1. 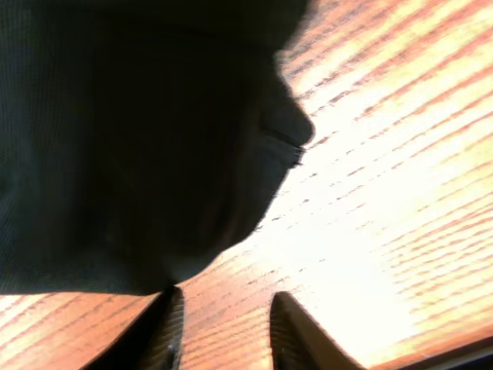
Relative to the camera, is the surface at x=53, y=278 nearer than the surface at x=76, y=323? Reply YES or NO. YES
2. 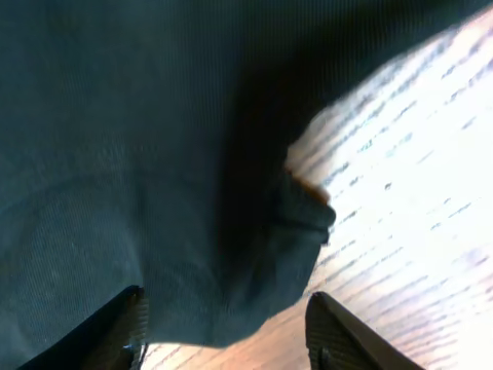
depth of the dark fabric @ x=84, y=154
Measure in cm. 11.0
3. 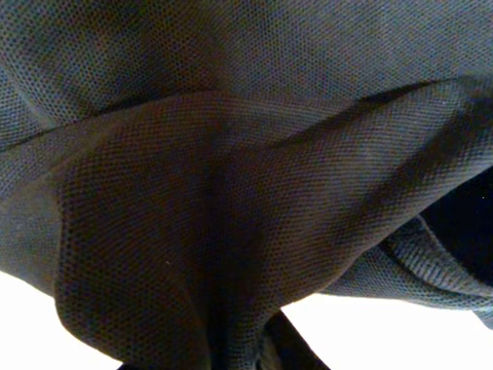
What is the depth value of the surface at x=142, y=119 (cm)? 6.4
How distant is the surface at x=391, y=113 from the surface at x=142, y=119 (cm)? 5.6
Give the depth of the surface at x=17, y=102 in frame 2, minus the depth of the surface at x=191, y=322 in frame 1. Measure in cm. -2.9
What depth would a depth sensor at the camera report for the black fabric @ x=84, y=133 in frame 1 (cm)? 8.1
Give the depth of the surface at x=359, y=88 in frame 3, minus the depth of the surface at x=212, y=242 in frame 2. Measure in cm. -3.8
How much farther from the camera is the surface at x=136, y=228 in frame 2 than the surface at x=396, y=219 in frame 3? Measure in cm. 4.4
